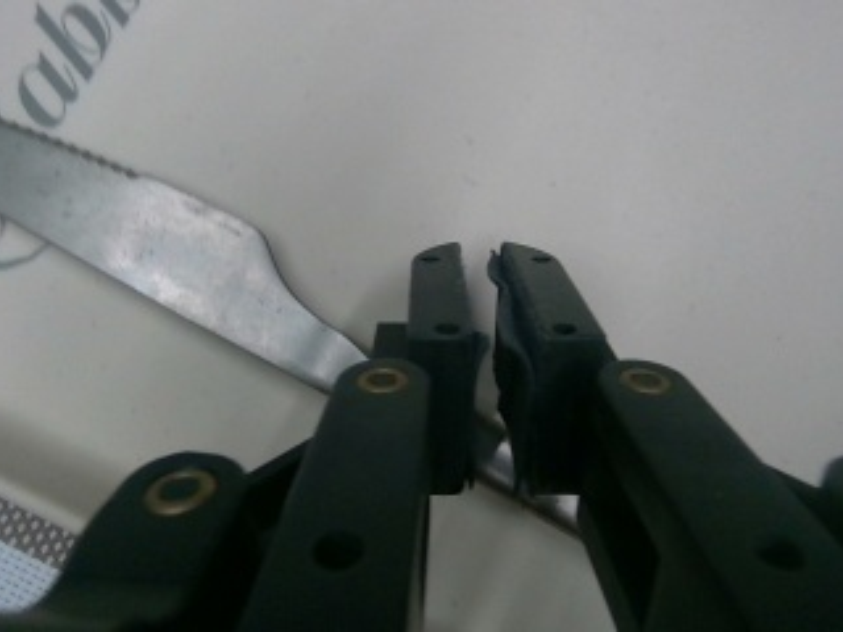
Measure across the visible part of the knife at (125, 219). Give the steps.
True size ~ 2.0 cm
Edges: (100, 267), (147, 179)
Size in pixels = sqrt((147 - 100)**2 + (267 - 179)**2) = 100 px
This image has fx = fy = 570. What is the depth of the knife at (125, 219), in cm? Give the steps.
Distance from the camera = focal length * true size / size in pixels = 570 * 2.0 / 100 = 11.4 cm
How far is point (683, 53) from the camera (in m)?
0.126
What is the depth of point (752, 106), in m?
0.126
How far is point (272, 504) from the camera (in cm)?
6.7
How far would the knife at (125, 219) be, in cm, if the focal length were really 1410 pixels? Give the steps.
Distance from the camera = focal length * true size / size in pixels = 1410 * 2.0 / 100 = 28.2 cm
